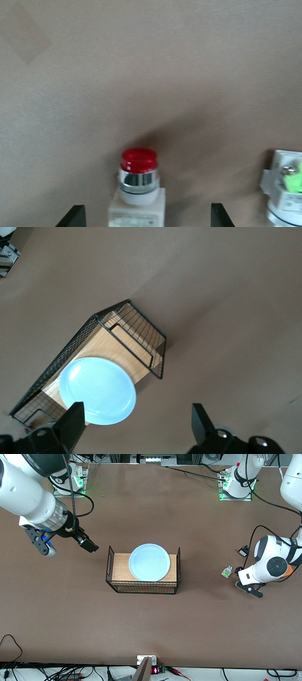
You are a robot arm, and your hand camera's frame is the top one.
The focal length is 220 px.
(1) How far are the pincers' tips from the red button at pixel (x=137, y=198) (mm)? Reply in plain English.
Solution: The separation between the fingertips and the red button at pixel (x=137, y=198) measures 26 mm.
